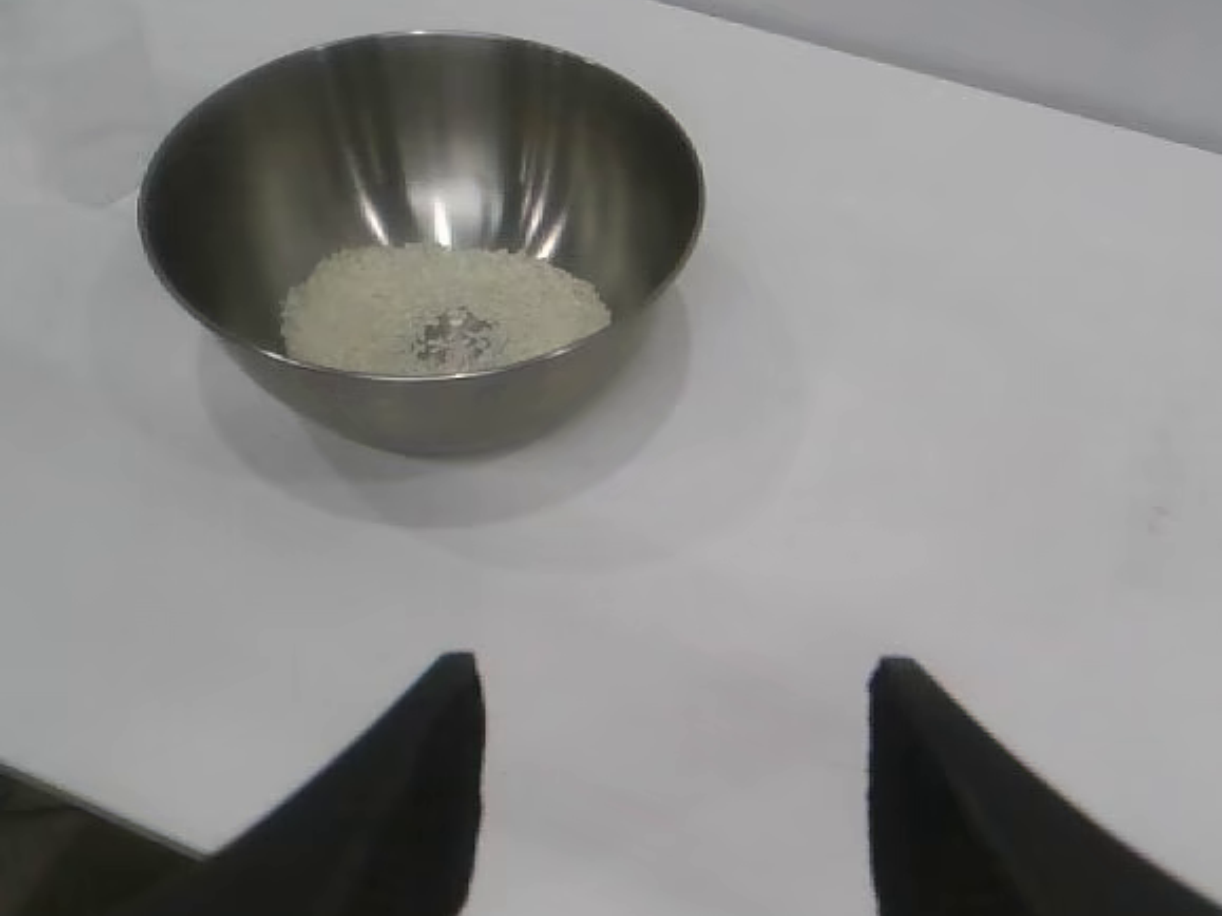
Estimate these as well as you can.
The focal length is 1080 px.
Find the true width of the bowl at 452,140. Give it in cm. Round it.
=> 20cm
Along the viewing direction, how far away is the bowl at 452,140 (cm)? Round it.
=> 51cm
